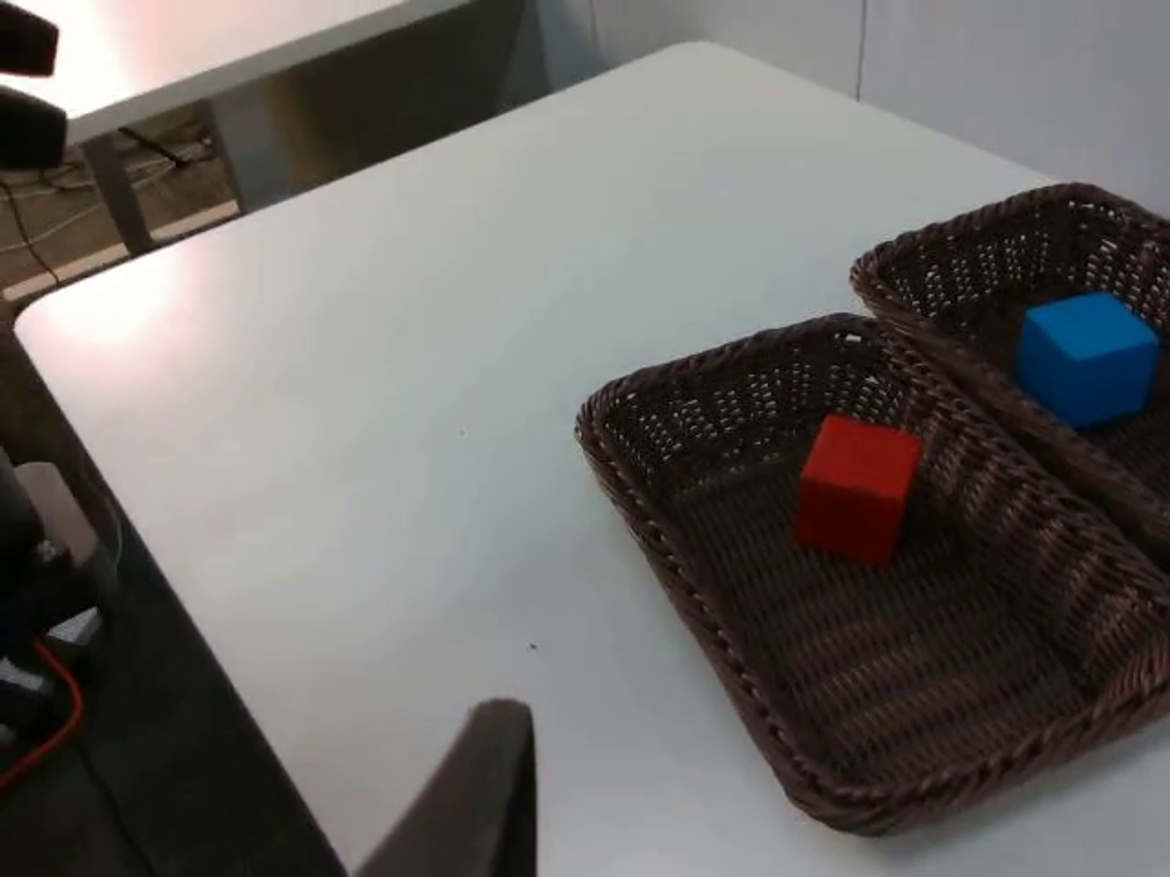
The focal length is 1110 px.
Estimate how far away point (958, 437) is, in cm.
57.1
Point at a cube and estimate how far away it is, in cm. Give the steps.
Position in the image: (1086, 357)
Endpoints: (1087, 295), (1087, 426)
Span in pixels = 426 - 295 = 131 px
Physical span ≈ 7.3 cm
Depth = focal length × physical span / span in pixels = 1110 × 7.3 / 131 = 61.9 cm
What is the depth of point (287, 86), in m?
1.439
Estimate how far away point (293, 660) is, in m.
0.574
